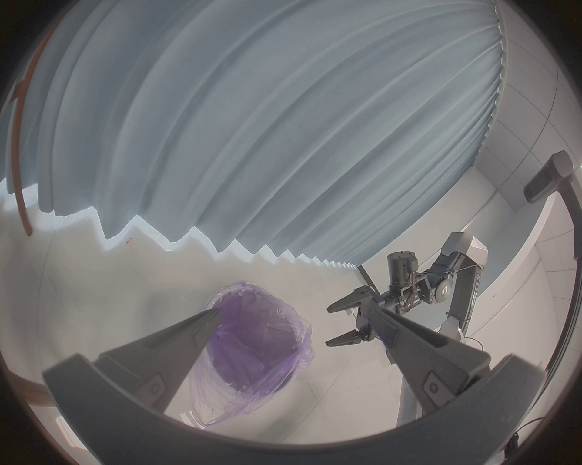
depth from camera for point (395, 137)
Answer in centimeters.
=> 56 cm
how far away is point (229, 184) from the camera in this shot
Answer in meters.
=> 0.49 m
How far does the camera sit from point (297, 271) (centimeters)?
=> 99 cm
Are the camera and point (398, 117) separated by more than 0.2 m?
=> yep
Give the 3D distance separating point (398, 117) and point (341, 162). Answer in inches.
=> 11 in
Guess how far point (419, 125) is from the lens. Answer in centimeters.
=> 51 cm
